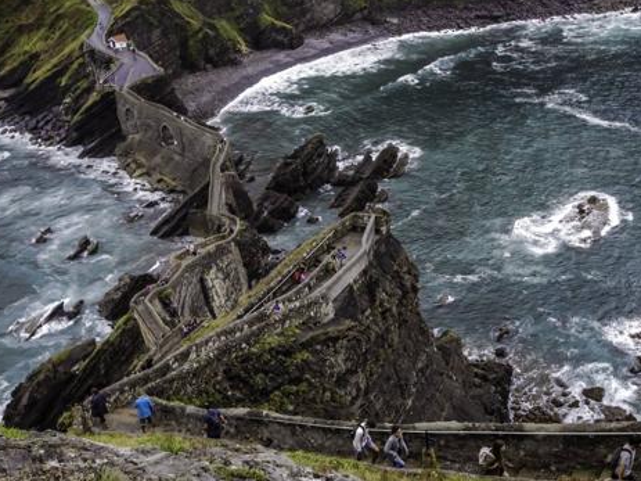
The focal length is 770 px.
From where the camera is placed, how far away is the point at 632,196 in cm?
6601

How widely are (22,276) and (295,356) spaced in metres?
37.1

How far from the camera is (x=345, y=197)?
68.9 metres

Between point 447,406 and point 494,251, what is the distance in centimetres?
2438

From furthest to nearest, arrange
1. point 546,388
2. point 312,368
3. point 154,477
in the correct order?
point 546,388, point 312,368, point 154,477

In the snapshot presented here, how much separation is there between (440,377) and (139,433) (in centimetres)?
1923

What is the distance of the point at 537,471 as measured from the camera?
68.0 feet

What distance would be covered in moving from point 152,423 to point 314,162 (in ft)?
161

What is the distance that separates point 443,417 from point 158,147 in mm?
49068

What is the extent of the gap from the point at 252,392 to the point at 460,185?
4540cm

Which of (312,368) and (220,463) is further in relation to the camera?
(312,368)

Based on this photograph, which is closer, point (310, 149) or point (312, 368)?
point (312, 368)

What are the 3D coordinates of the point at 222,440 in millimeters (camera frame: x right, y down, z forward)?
(-2755, 5595, 21652)

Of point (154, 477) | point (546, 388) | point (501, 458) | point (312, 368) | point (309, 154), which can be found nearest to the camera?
point (154, 477)

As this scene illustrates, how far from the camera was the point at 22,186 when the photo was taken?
77.7 m

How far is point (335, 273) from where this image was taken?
119ft

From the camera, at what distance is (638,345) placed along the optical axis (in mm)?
48418

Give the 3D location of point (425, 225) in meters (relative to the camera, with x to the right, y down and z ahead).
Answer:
(8.97, -1.30, 65.10)

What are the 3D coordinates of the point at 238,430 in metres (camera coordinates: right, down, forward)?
(-2.61, 6.07, 24.68)

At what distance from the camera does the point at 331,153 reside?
74.9 m

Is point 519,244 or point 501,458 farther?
point 519,244

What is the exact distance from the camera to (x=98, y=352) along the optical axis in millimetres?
40917

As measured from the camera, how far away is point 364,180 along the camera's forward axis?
69.7 metres
